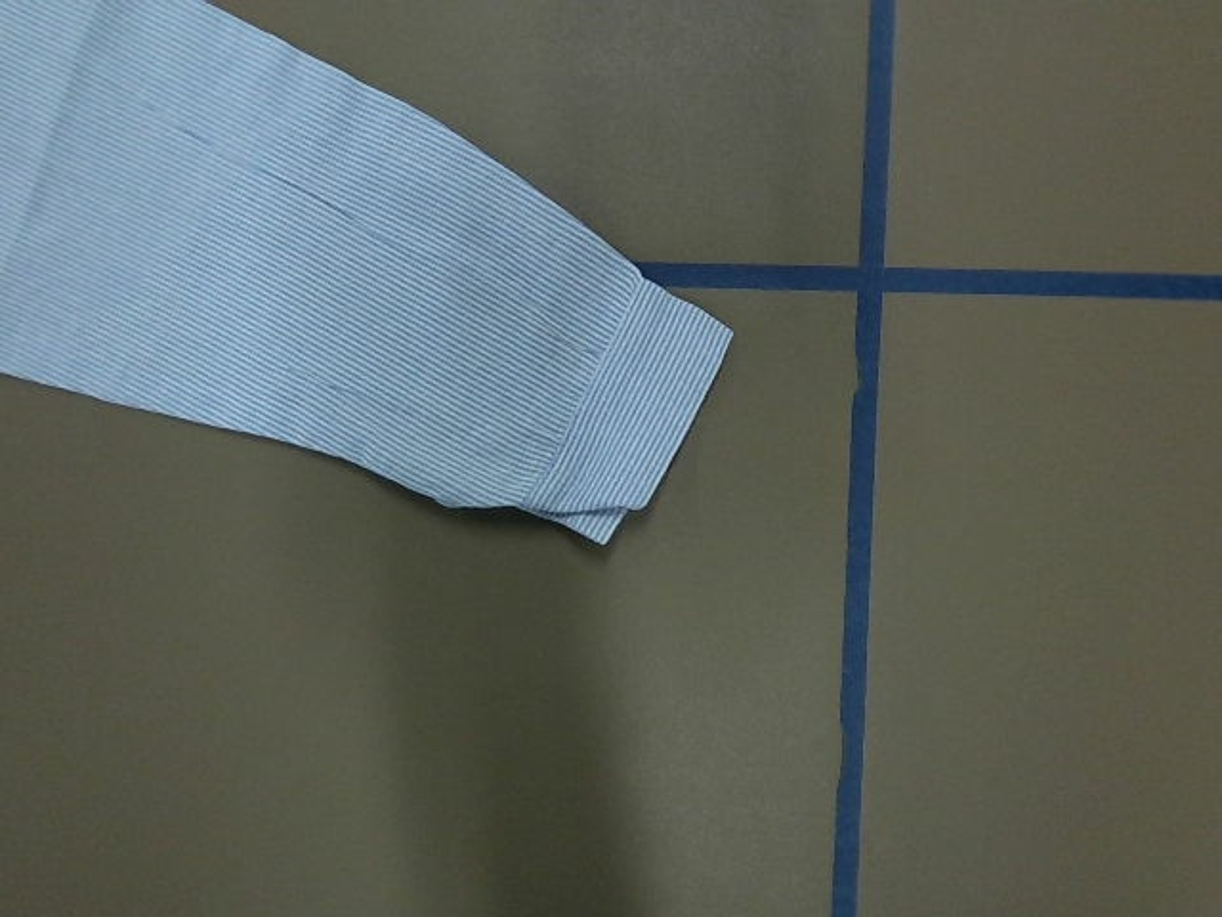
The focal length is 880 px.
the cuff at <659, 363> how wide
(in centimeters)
Maybe 4.3 centimeters.
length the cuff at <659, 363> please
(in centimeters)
around 10.2 centimeters
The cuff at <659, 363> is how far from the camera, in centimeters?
About 35.7 centimeters from the camera.
